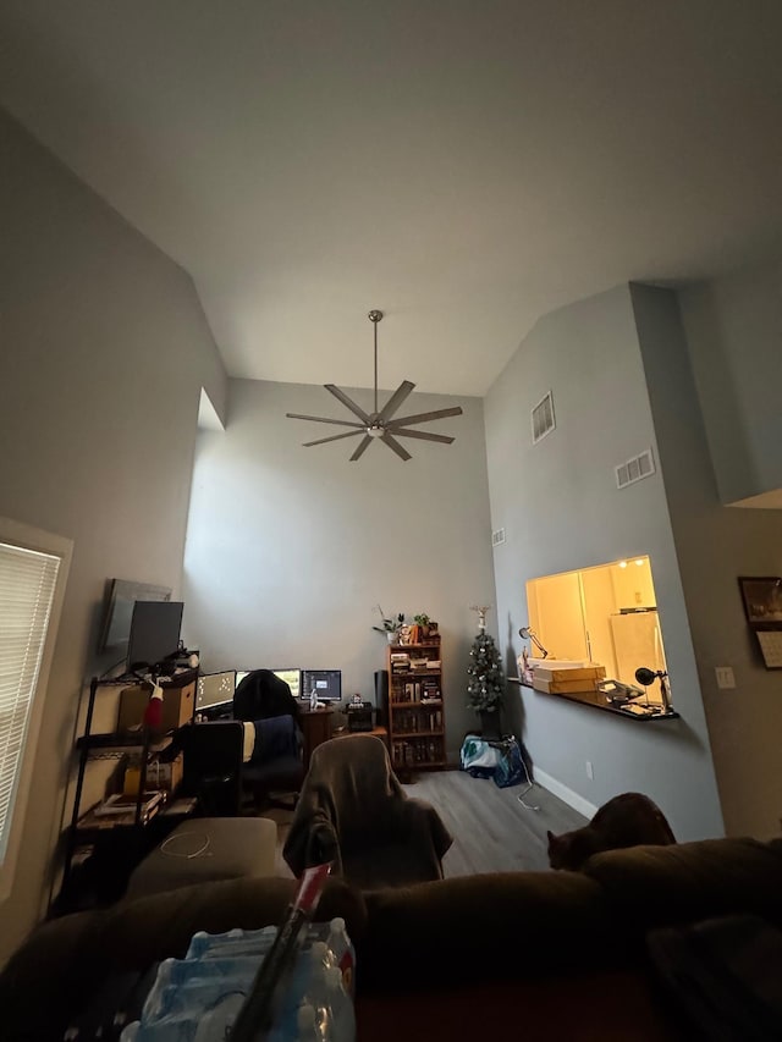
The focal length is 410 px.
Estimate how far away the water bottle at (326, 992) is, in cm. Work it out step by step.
Endpoints: (322, 929), (322, 1041)
Physical size ≈ 16.1 cm
Apparent size = 1041 - 929 = 112 px
Depth = focal length × physical size / apparent size = 410 × 16.1 / 112 = 58.9 cm
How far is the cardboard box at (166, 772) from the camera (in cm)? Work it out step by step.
Endpoints: (157, 757), (157, 790)
Physical size ≈ 21.4 cm
Apparent size = 790 - 757 = 33 px
Depth = focal length × physical size / apparent size = 410 × 21.4 / 33 = 265.9 cm
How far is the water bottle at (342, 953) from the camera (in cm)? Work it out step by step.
Endpoints: (330, 922), (355, 987)
Physical size ≈ 11.7 cm
Apparent size = √((355 - 330)² + (987 - 922)²) = 70 px
Depth = focal length × physical size / apparent size = 410 × 11.7 / 70 = 68.5 cm
